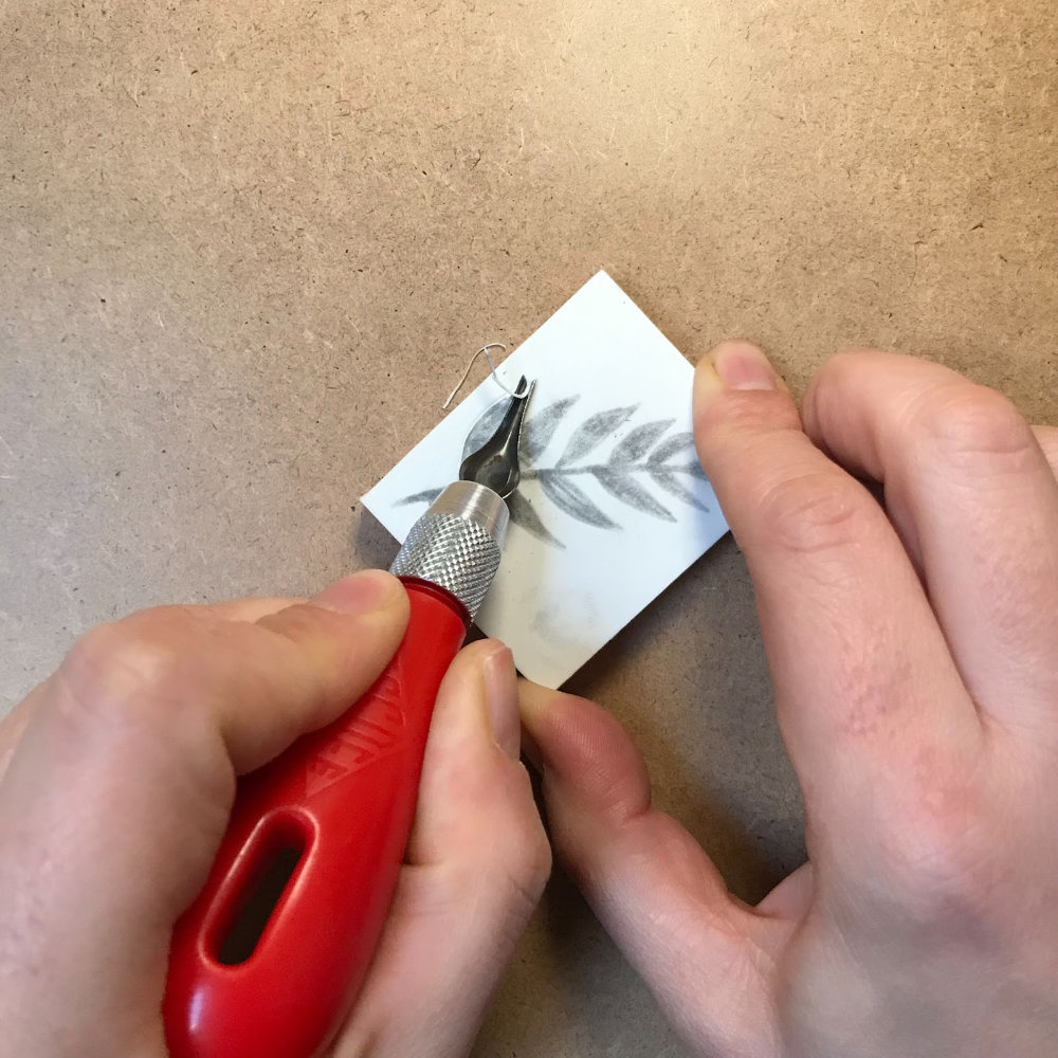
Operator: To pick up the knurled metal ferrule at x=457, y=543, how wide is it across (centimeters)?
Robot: 1.4 centimetres.
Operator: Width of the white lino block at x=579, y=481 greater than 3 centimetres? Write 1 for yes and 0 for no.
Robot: 1
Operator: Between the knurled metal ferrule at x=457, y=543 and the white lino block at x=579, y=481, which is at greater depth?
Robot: The white lino block.
